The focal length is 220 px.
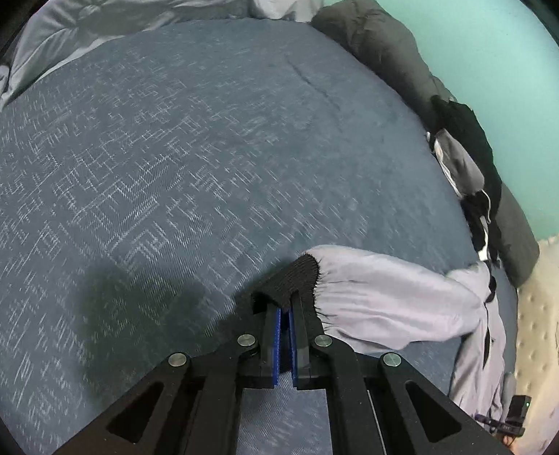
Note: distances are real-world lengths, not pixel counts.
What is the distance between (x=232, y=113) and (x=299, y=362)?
0.233 metres

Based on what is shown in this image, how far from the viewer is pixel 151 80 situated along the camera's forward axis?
180 millimetres

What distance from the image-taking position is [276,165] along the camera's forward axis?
0.713 ft

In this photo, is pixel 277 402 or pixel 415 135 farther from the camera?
pixel 415 135

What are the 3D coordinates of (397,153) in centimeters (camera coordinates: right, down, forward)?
(24.5, -15.7, 40.3)

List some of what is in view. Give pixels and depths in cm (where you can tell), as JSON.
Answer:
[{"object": "bed", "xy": [173, 152], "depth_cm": 16.5}, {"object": "black knit cuff", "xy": [295, 279]}, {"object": "sleeve", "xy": [384, 301]}]

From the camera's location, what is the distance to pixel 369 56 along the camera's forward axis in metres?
0.586

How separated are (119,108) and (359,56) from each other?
0.827 metres

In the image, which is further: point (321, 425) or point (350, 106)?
point (350, 106)

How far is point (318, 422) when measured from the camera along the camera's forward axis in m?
0.132

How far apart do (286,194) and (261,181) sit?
28mm

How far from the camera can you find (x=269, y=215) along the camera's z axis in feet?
0.625

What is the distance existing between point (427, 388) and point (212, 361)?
72mm

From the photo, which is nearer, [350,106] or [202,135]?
[202,135]

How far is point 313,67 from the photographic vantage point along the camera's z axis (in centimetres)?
39.5

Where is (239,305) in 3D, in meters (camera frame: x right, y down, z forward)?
(-0.028, 0.054, 0.147)

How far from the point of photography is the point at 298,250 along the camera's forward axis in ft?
0.627

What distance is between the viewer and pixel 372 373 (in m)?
0.061
